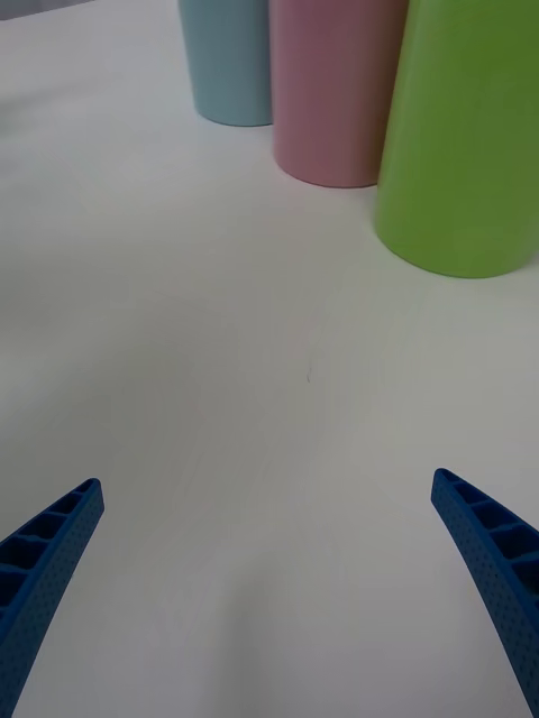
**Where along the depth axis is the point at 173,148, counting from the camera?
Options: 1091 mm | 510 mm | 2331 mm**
510 mm

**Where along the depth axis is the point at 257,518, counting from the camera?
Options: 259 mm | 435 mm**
259 mm

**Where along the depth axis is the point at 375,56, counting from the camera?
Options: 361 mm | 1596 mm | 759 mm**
361 mm

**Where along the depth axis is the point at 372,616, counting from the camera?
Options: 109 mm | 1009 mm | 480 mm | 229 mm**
229 mm

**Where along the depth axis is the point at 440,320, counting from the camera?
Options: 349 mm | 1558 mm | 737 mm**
349 mm

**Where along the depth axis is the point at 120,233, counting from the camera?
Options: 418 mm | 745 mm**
418 mm

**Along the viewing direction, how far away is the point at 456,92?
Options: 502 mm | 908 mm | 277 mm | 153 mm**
277 mm

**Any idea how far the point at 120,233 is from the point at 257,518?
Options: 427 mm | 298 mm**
298 mm

